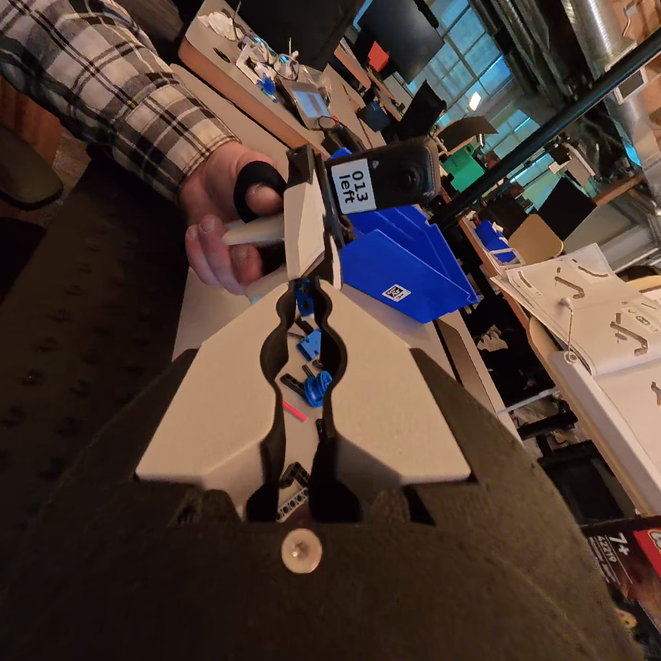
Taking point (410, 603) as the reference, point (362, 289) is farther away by 49.6 centimetres.
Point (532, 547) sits 5.8 centimetres from the camera.
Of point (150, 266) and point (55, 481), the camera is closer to point (55, 481).
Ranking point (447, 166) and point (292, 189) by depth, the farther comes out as point (447, 166).
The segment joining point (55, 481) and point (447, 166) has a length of 343.0 centimetres.
